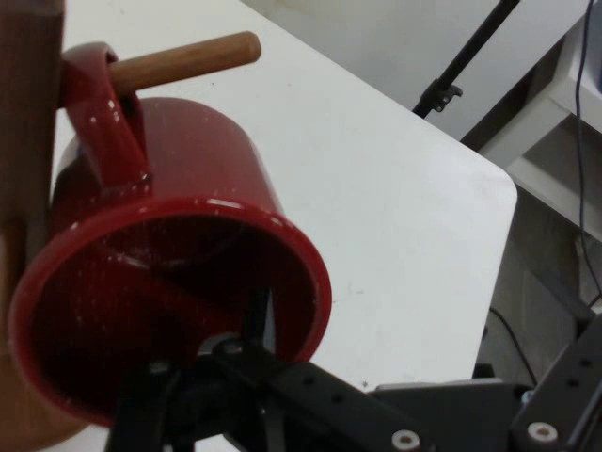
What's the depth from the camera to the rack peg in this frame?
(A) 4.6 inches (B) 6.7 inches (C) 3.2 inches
B
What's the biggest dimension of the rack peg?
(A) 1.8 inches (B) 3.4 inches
A
